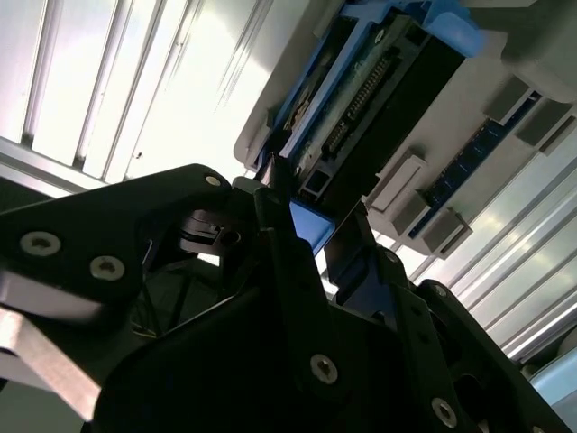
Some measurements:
1. What is the depth value of point (x=543, y=315)?
[a] 20.1 cm [b] 38.7 cm
[b]
2. Could you estimate how far point (x=105, y=97) is from the camera?
[a] 18.5 cm [b] 26.4 cm
[b]
3. Point (x=214, y=355) or point (x=459, y=240), farther from camera?
[a] point (x=214, y=355) [b] point (x=459, y=240)
[b]
4. From this vantage point, how far off is point (x=30, y=41)?
[a] 13.8 cm [b] 24.3 cm
[b]
5. Is point (x=347, y=237) nearer than 20 cm to the camera or not?
[a] Yes [b] No
[a]
6. Estimate the distance from the camera to point (x=154, y=260).
[a] 5.9 cm [b] 9.8 cm
[b]
7. Let me check the distance from point (x=347, y=237) to point (x=154, y=260).
[a] 7.3 cm [b] 11.3 cm
[a]
